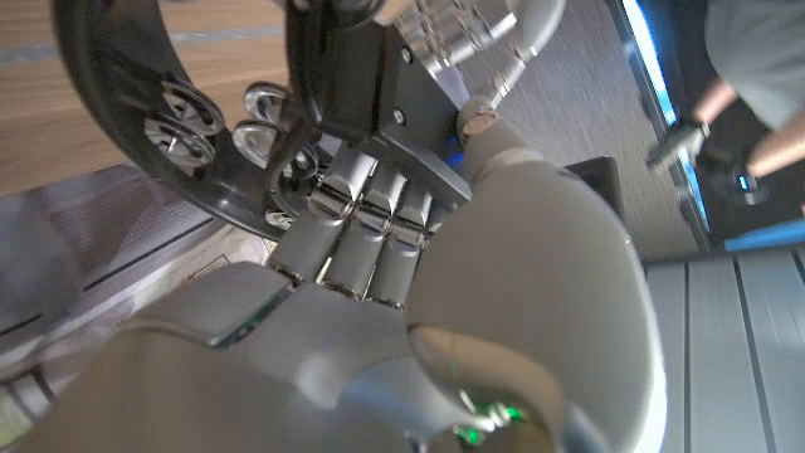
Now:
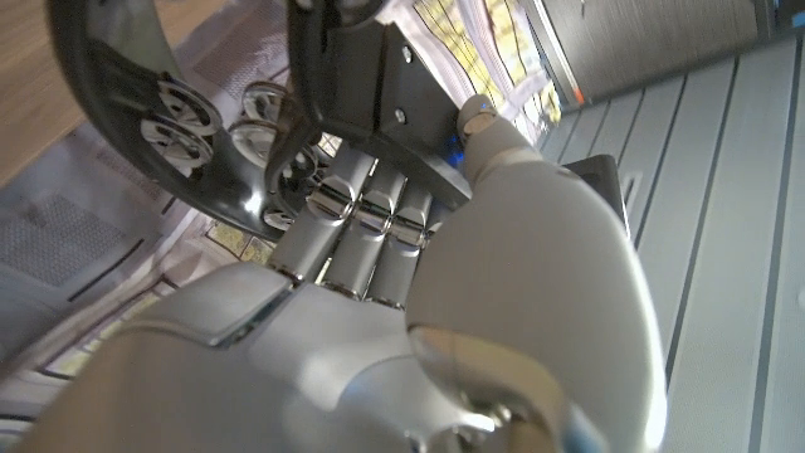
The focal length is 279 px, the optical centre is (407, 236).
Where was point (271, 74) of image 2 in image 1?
hidden
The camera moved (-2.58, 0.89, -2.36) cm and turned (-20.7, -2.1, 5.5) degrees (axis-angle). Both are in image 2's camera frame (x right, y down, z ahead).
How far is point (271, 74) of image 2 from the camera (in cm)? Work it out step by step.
Same point in image 1: hidden, so can't triangulate
Depth ≈ 52.5 cm
